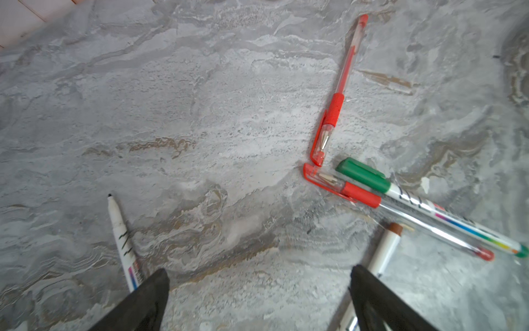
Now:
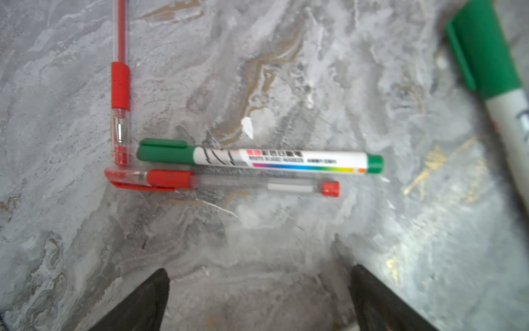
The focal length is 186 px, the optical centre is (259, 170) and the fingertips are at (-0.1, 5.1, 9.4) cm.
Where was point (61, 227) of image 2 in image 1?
[229, 185]
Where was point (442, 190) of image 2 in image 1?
out of view
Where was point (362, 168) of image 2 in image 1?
[515, 250]
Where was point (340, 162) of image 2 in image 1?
[501, 240]
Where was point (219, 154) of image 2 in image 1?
[412, 197]
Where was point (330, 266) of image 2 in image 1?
[464, 306]
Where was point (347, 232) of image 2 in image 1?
[482, 287]
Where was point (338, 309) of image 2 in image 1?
out of view
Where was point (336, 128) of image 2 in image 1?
[491, 214]
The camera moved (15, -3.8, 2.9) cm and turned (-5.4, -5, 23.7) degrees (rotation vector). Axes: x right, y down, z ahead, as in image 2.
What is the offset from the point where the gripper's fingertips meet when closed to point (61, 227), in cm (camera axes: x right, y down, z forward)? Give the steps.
Same point in image 1: (229, 185)
Lens distortion: small
Corrected for the turn = (229, 185) rotated by (5.4, 5, -23.7) degrees = (250, 175)
Disparity in x = 250 - 61 = 189 px
Pixels from centre = 250 - 259 = -9 px
Depth = (focal length · move right - pixels from centre · move ahead) / disparity = (186 · 15 - (-9) · 2.9) / 189 = (2790 - (-26.1)) / 189 = 2816.1 / 189 = 14.9 cm
Right of the camera ≈ -16.0 cm
Down from the camera ≈ 4.3 cm
Offset = (right, down, depth) - fingertips = (-16.0, 4.3, 14.9) - (-0.1, 5.1, 9.4) = (-15.9, -0.8, 5.5) cm
If I closed now, would that point be between the fingertips? no
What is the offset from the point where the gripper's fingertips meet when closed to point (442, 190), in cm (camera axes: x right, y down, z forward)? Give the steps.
Same point in image 1: out of view, so can't triangulate
Depth ≈ 8.9 cm
Right of the camera ≈ 8.9 cm
Down from the camera ≈ 0.9 cm
Offset = (right, down, depth) - fingertips = (8.9, 0.9, 8.9) - (-0.1, 5.1, 9.4) = (9.0, -4.2, -0.5) cm
If I closed now, would that point be between the fingertips? no
